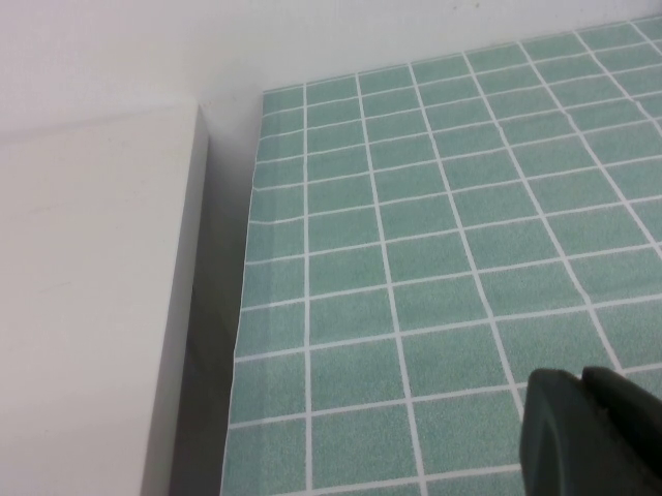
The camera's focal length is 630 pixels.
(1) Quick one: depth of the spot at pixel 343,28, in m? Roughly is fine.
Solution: 0.55 m.
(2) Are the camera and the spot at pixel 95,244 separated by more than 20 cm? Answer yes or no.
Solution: yes
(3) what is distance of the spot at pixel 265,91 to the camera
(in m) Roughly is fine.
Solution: It's about 0.58 m away.
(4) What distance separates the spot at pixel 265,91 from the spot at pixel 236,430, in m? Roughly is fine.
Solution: Roughly 0.36 m.
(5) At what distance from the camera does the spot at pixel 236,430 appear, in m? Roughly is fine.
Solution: Maybe 0.31 m.
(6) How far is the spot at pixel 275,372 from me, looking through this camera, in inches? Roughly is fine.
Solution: Somewhere near 13 in.
